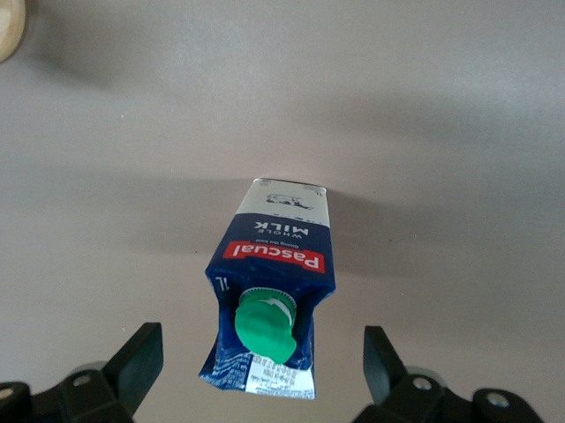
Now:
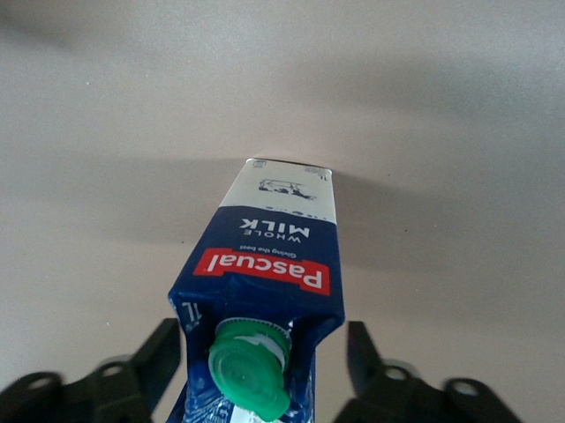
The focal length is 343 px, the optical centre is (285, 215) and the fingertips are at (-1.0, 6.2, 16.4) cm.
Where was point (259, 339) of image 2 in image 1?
[273, 301]
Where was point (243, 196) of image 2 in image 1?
[254, 206]
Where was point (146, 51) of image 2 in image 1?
[173, 91]
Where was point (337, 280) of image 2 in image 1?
[330, 263]
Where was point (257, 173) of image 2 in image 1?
[264, 189]
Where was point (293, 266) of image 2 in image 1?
[297, 253]
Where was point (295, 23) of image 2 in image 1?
[295, 69]
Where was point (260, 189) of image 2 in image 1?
[268, 201]
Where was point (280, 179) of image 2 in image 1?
[283, 194]
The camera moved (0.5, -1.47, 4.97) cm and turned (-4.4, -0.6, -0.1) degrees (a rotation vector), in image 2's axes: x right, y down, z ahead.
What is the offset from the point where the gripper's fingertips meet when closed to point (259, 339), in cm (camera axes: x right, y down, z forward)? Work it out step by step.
Match in image 1: (273, 301)
Lens distortion: small
With the camera's turn undone = (273, 301) rotated by (4.4, 0.6, 0.1) degrees = (277, 273)
Parallax in y = 273 - 339 = -66 px
Pixels from centre = 273 - 215 = 58 px
Depth = (focal length * move down - pixels from centre * move ahead) / parallax = (343 * (-1.47) - 58 * 4.97) / (-66) = (-504.21 - 288.26) / (-66) = -792.47 / (-66) = 12.0 cm
Right of the camera = (x - centre x) * depth / focal length = (259 - 285) * 12.0 / 343 = -0.9 cm
Down from the camera = (y - centre y) * depth / focal length = (339 - 215) * 12.0 / 343 = 4.3 cm
Offset = (right, down, depth) - fingertips = (-0.9, 4.3, 12.0) - (-1.0, 6.2, 16.4) = (0.1, -1.9, -4.4) cm
If I closed now, would that point be between the fingertips? no
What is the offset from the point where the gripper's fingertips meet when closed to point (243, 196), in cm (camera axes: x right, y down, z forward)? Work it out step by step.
Match in image 1: (254, 206)
Lens distortion: small
With the camera's turn undone = (254, 206) rotated by (4.4, 0.6, 0.1) degrees = (258, 180)
Parallax in y = 180 - 196 = -16 px
Pixels from centre = 180 - 215 = -35 px
Depth = (focal length * move down - pixels from centre * move ahead) / parallax = (343 * (-1.47) - (-35) * 4.97) / (-16) = (-504.21 - (-173.95)) / (-16) = -330.26 / (-16) = 20.6 cm
Right of the camera = (x - centre x) * depth / focal length = (243 - 285) * 20.6 / 343 = -2.5 cm
Down from the camera = (y - centre y) * depth / focal length = (196 - 215) * 20.6 / 343 = -1.1 cm
Offset = (right, down, depth) - fingertips = (-2.5, -1.1, 20.6) - (-1.0, 6.2, 16.4) = (-1.5, -7.3, 4.2) cm
If I closed now, would that point be between the fingertips? no
